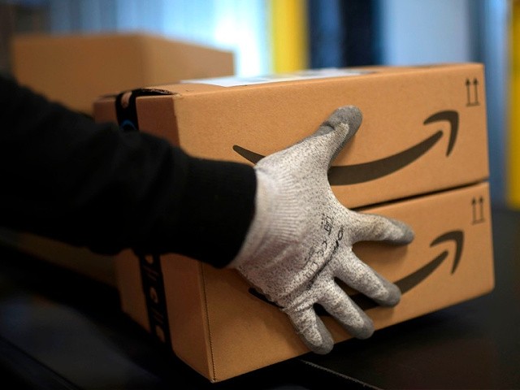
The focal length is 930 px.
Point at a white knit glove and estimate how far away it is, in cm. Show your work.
Location: (315, 238)
Endpoints: (305, 138), (325, 353)
Apparent span = sqrt((325 - 305)^2 + (353 - 138)^2) = 216 px
Real span ≈ 20.0 cm
Distance from the camera = focal length * real span / apparent span = 930 * 20.0 / 216 = 86.1 cm
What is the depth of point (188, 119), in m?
0.845
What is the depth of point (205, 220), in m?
0.778
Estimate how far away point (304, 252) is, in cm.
85.3
